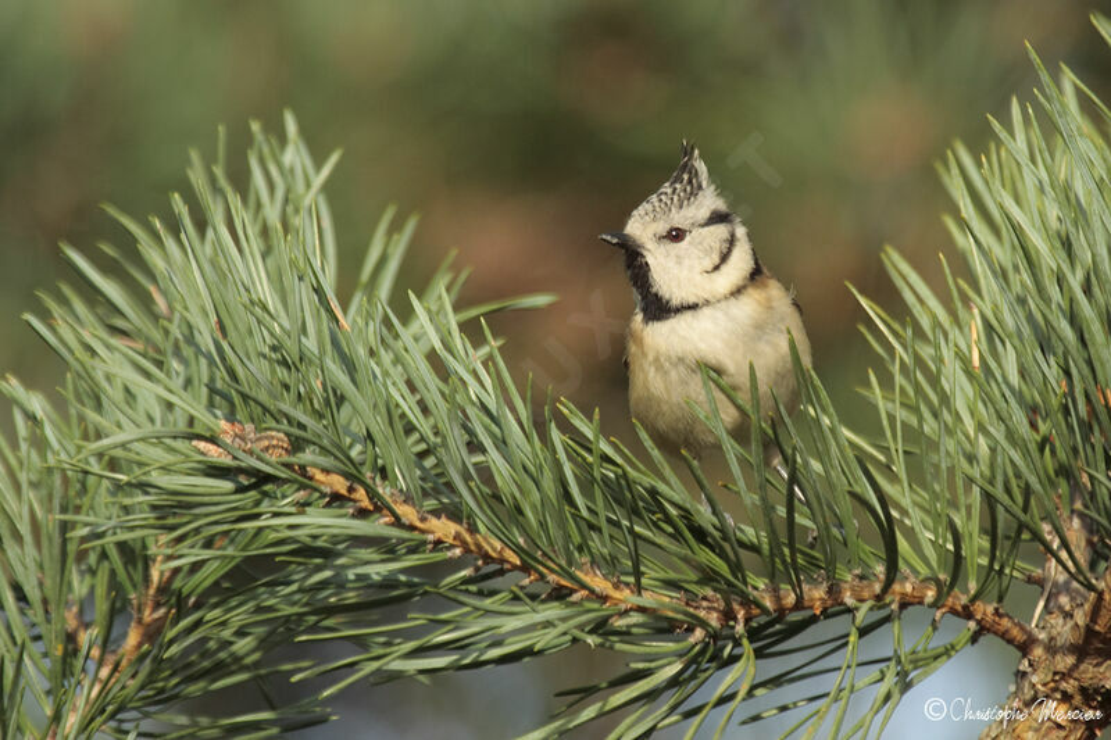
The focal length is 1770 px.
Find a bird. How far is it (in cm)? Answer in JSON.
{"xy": [702, 315], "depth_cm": 40.4}
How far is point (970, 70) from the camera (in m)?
0.378
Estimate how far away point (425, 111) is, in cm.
36.8
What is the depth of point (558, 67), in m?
0.372
